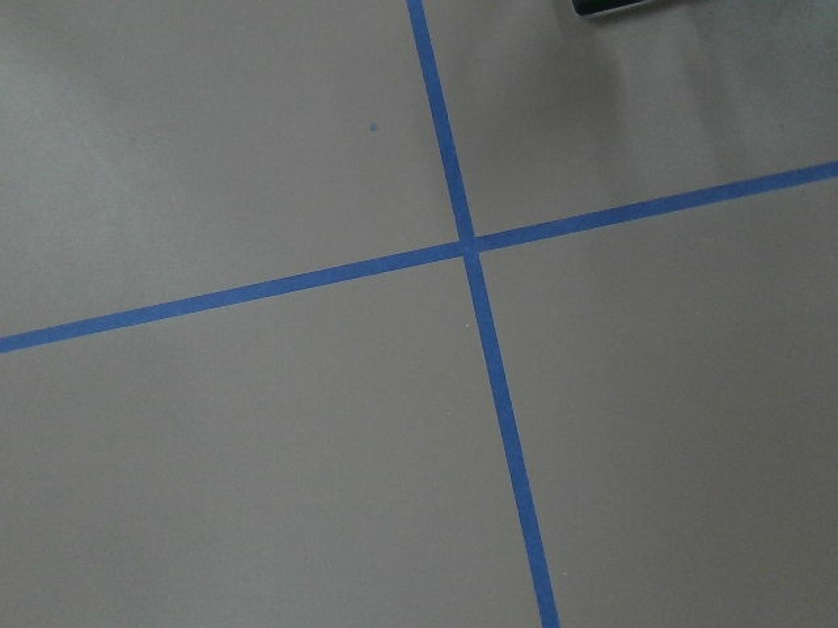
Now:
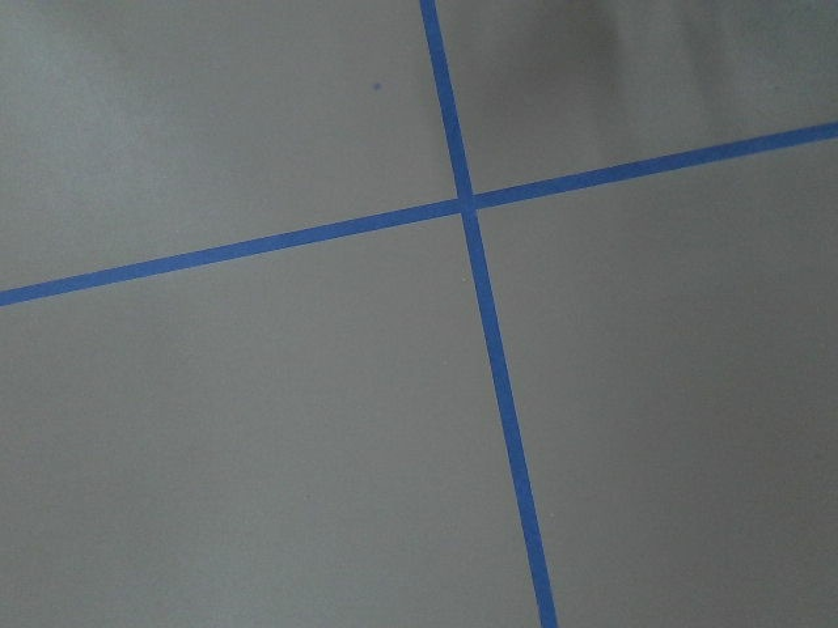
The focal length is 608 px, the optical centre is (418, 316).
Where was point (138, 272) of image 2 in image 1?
[123, 322]
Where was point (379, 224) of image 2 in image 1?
[378, 268]
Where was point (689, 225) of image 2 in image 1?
[698, 266]
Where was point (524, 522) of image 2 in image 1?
[537, 582]
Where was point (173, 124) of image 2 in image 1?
[161, 167]
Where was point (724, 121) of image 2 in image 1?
[730, 160]
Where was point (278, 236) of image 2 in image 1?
[272, 282]
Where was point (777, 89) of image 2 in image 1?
[781, 128]
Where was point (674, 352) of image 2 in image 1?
[689, 398]
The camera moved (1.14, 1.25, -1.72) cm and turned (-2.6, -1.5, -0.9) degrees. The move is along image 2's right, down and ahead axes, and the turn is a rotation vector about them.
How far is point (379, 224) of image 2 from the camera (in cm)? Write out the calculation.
Same point in image 1: (378, 268)
Lens distortion: small
Corrected for the turn = (378, 268) rotated by (2.6, 1.5, 0.9) degrees = (395, 240)
Disparity in x = 395 - 379 = 16 px
Pixels from centre = 395 - 418 = -23 px
Depth = (focal length * move right - pixels from centre * move ahead) / disparity = (608 * 1.14 - (-23) * (-1.72)) / 16 = (693.12 - 39.56) / 16 = 653.56 / 16 = 40.8 cm
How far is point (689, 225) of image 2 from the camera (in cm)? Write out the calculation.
Same point in image 1: (698, 266)
Lens distortion: small
Corrected for the turn = (698, 266) rotated by (2.6, 1.5, 0.9) degrees = (720, 242)
Disparity in x = 720 - 689 = 31 px
Pixels from centre = 720 - 418 = 302 px
Depth = (focal length * move right - pixels from centre * move ahead) / disparity = (608 * 1.14 - 302 * (-1.72)) / 31 = (693.12 - (-519.44)) / 31 = 1212.56 / 31 = 39.1 cm
